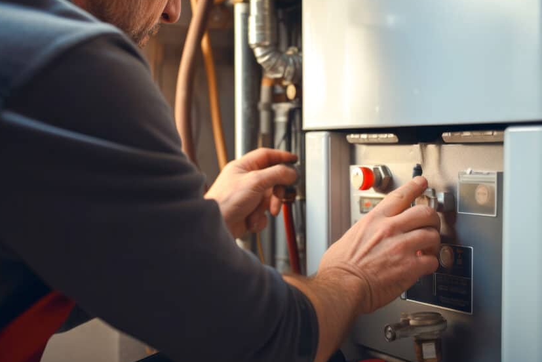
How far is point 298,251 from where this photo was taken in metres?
1.32

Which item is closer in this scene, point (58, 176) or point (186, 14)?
point (58, 176)

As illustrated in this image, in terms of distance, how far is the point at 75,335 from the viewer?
59.1 inches

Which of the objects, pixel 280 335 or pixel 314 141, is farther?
pixel 314 141

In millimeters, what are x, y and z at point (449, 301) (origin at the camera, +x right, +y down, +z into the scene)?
(246, 166, 878)

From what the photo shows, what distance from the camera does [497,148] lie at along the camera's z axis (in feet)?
2.65

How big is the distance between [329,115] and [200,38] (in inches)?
19.6

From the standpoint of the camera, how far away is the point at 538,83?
28.3 inches

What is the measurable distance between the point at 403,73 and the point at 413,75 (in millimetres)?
19

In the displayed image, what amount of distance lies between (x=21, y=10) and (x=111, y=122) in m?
0.12

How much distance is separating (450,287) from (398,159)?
198 mm

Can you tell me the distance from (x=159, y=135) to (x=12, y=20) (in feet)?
0.49

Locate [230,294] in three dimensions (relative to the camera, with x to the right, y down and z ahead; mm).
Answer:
(-37, 104, 576)

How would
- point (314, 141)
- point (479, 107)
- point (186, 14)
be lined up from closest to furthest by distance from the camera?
point (479, 107) → point (314, 141) → point (186, 14)

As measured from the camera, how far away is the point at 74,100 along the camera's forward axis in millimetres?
492

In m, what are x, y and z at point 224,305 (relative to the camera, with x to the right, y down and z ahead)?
(-0.04, 0.11, 0.57)

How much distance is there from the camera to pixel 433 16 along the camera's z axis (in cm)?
81

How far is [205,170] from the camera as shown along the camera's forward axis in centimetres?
170

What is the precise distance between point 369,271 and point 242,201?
37 centimetres

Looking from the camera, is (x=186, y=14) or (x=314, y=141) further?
(x=186, y=14)

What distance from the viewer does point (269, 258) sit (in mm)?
1524

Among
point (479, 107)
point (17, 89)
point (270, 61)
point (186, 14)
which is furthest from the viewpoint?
point (186, 14)

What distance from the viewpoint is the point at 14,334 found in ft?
1.83
